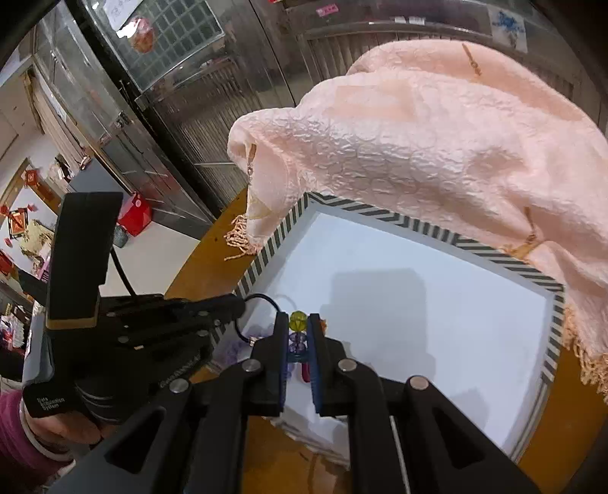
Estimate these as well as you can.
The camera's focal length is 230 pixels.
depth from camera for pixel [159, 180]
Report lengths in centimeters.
139.2
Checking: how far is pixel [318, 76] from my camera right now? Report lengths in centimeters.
42.4
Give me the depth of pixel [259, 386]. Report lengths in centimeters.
7.3
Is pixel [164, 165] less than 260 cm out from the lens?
yes
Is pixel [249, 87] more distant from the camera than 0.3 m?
yes
